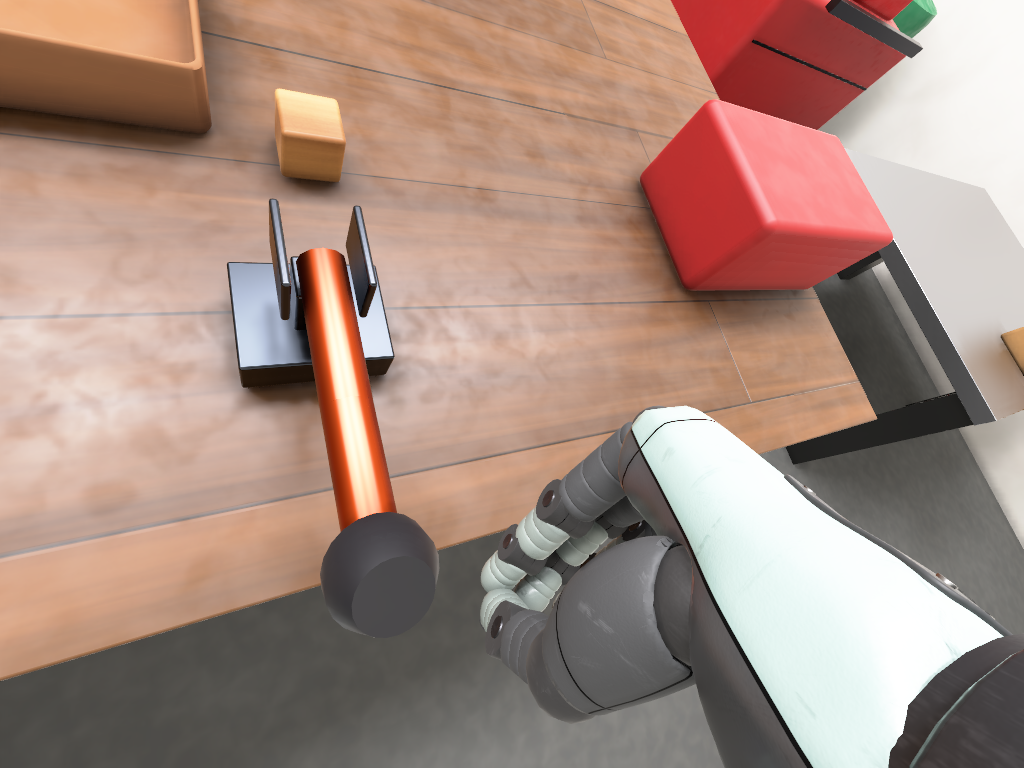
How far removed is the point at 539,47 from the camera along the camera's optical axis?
0.632 metres

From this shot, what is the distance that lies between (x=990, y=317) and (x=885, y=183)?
56.9 centimetres

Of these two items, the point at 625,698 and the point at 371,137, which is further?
the point at 371,137

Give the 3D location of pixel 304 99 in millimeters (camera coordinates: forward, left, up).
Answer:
(369, 167, 229)

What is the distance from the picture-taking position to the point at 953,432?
2501 millimetres

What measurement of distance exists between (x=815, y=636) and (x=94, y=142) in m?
0.487

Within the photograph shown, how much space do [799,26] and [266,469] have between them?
214.5cm

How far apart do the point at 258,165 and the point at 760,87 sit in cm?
209.1

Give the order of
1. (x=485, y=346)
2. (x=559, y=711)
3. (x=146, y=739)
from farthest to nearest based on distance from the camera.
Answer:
(x=146, y=739), (x=485, y=346), (x=559, y=711)

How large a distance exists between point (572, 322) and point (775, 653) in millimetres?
423

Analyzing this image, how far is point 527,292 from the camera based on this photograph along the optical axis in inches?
18.20

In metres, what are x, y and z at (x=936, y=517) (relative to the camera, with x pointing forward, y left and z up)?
(2.123, -1.966, -0.618)

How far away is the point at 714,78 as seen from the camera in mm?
1699

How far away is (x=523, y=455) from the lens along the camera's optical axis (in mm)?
394

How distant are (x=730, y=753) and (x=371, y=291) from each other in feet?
0.828

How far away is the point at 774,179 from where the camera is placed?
19.75 inches

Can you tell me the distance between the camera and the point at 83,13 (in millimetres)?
360

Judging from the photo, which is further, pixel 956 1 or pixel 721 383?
pixel 956 1

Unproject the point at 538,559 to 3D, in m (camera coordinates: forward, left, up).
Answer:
(0.166, -0.010, -0.064)

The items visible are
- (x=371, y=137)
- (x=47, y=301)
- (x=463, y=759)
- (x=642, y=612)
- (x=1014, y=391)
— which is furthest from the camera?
(x=1014, y=391)

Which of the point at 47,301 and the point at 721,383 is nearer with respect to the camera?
the point at 47,301

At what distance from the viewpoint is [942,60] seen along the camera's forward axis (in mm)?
2443

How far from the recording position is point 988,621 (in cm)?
6.6
